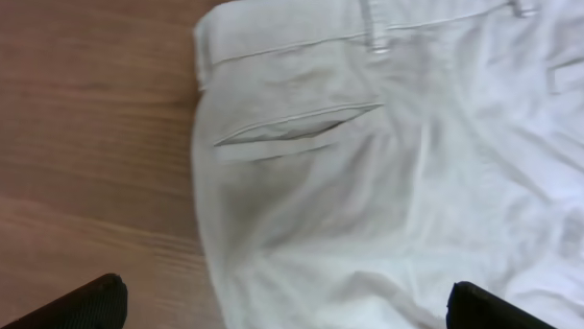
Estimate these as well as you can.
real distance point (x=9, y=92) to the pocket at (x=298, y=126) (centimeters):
25.4
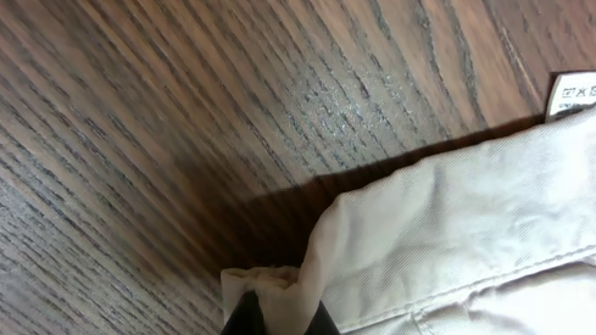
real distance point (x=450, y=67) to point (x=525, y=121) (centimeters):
2.8
